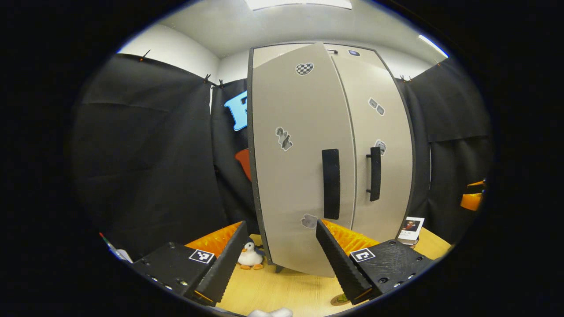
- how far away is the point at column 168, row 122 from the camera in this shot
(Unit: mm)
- Roughly 593 mm.
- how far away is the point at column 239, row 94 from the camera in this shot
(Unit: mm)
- Roughly 978 mm.
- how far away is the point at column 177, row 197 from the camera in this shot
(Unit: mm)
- Roughly 644 mm.
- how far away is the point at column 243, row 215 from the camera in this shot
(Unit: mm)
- Roughly 1084 mm.
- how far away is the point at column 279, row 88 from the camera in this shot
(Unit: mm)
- Roughly 340 mm.
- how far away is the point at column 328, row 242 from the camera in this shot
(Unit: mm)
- Roughly 106 mm.
